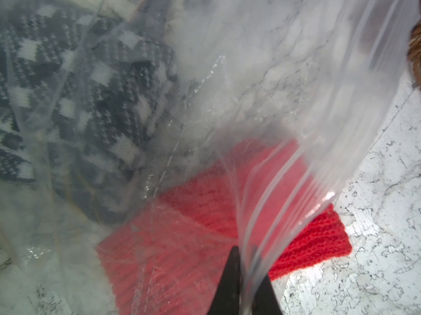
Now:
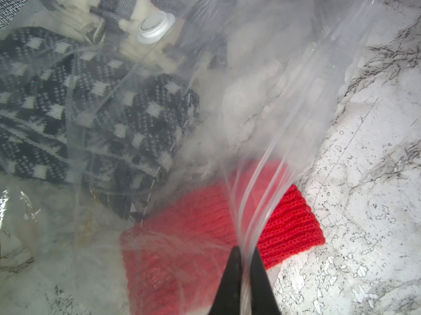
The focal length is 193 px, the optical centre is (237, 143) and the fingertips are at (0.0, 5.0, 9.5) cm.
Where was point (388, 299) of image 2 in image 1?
out of view
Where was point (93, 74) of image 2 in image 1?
[17, 29]
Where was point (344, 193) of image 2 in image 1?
[377, 193]
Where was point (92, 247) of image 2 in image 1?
[70, 250]
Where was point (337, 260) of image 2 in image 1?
[362, 279]
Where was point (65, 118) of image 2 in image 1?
out of view
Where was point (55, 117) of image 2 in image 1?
out of view
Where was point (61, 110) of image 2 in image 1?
out of view
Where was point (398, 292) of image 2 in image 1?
out of view
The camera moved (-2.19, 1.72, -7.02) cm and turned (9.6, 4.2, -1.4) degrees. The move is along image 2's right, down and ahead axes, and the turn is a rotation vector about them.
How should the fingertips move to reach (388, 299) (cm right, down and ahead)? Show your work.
In image 1: out of view, so can't triangulate
Depth ≈ 22.7 cm
Right of the camera ≈ 17.8 cm
Down from the camera ≈ 17.2 cm
Offset = (right, down, depth) - fingertips = (17.8, 17.2, 22.7) - (0.0, 5.0, 9.5) = (17.8, 12.2, 13.2) cm
Between the fingers? no
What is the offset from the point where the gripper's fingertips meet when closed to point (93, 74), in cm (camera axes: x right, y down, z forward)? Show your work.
In image 1: (17, 29)
Lens distortion: small
Corrected for the turn = (17, 29) rotated by (-9.6, -4.2, 1.4) degrees = (6, 56)
Parallax in x = 6 - 93 = -87 px
Pixels from centre = 6 - 237 = -231 px
Depth = (focal length * move right - pixels from centre * move ahead) / parallax = (193 * (-2.19) - (-231) * (-7.02)) / (-87) = (-422.67 - 1621.62) / (-87) = -2044.29 / (-87) = 23.5 cm
Right of the camera ≈ -17.6 cm
Down from the camera ≈ -8.0 cm
Offset = (right, down, depth) - fingertips = (-17.6, -8.0, 23.5) - (0.0, 5.0, 9.5) = (-17.6, -13.0, 14.0) cm
Between the fingers? no
